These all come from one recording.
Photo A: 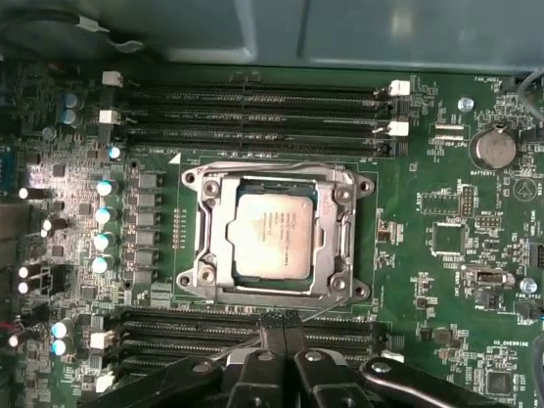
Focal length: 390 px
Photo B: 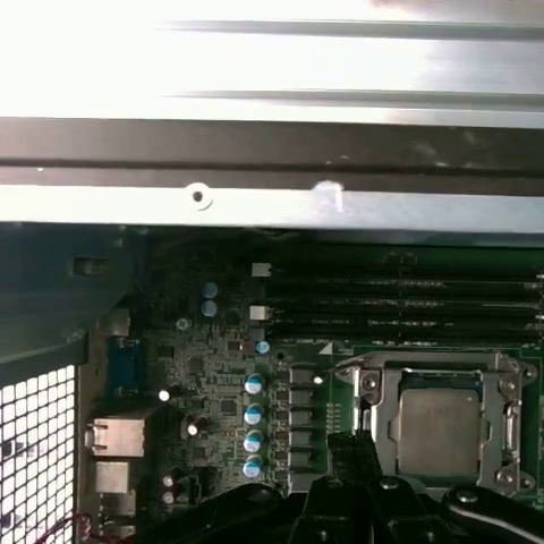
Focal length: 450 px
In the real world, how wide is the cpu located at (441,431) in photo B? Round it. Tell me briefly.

Around 0.04 m, I'd say.

